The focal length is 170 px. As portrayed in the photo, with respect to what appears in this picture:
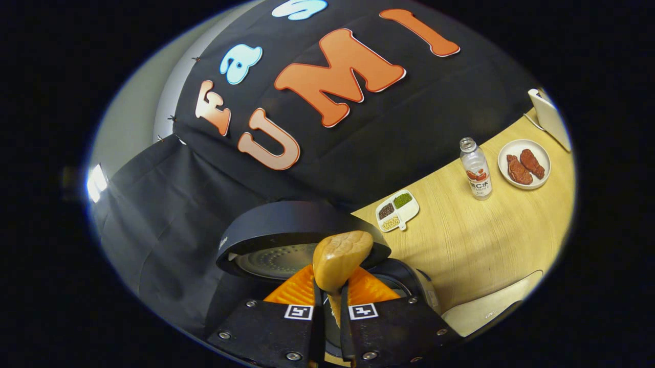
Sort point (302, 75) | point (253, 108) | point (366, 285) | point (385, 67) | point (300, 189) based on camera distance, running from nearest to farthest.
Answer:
point (366, 285), point (385, 67), point (302, 75), point (253, 108), point (300, 189)

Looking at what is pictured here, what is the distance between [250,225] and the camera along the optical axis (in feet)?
0.409

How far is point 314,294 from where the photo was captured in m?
0.082

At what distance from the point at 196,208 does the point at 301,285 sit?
3.105 feet

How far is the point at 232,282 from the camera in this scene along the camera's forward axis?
648mm

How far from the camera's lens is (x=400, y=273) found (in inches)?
7.56

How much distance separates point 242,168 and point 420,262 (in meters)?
0.903

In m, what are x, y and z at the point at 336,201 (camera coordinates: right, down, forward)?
(0.040, 0.081, 0.813)

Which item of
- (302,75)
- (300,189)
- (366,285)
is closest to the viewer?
(366,285)

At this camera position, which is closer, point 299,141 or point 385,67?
point 385,67

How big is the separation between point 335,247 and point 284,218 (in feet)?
0.179

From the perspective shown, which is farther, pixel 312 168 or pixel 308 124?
pixel 312 168

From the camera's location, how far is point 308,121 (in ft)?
1.815

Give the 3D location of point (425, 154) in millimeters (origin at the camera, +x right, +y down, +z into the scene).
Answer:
(359, -138, 530)

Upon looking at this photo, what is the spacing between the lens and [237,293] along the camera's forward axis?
0.632 meters

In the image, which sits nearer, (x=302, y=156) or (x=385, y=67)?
(x=385, y=67)

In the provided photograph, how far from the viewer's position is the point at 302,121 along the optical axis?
0.557m

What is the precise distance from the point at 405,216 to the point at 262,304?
52.0 centimetres

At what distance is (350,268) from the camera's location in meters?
0.091

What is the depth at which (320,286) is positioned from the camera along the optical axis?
91mm

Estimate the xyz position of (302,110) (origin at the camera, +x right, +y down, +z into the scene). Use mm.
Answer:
(-94, -312, 525)

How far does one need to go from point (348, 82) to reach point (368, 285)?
557mm

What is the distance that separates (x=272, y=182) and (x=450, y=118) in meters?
0.847
